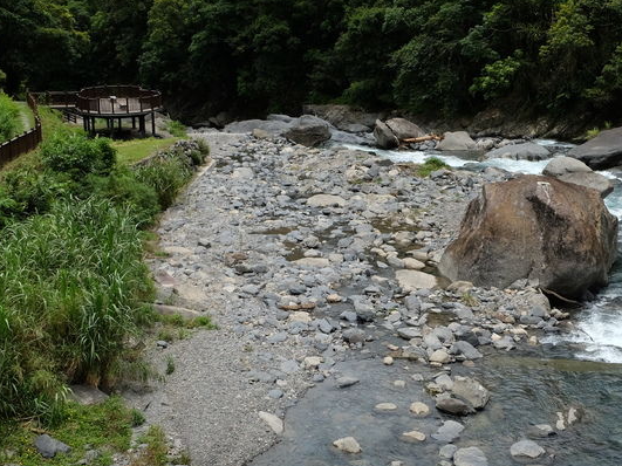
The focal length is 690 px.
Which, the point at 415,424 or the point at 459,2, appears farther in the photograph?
the point at 459,2

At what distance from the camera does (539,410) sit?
9691mm

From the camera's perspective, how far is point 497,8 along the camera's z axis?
31.3 m

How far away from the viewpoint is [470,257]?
1427 cm

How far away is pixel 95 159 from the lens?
699 inches

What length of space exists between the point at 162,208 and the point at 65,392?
36.4ft

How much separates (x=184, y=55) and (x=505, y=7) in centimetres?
2302

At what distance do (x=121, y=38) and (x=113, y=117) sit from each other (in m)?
25.6

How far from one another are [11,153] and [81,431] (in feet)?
40.9

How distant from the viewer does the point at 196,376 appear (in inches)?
410

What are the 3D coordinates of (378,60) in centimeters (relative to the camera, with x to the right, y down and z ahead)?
(368, -946, 3787)

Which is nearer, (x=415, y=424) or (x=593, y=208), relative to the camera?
(x=415, y=424)

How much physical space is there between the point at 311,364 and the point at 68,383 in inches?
145

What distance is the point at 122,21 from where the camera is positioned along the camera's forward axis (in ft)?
161

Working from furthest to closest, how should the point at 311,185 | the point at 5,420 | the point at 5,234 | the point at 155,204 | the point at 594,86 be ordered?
the point at 594,86, the point at 311,185, the point at 155,204, the point at 5,234, the point at 5,420

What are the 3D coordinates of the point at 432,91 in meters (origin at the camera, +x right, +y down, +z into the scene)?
(6.01, -7.01, 34.48)

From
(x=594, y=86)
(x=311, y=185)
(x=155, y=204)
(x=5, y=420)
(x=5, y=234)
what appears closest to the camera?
(x=5, y=420)

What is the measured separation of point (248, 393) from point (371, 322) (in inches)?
132

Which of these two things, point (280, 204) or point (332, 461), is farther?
point (280, 204)

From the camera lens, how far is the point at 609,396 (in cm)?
998

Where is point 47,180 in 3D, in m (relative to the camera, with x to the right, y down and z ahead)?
(-6.11, -1.21, 15.77)

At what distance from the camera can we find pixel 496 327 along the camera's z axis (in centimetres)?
1225

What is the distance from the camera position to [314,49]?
136 feet
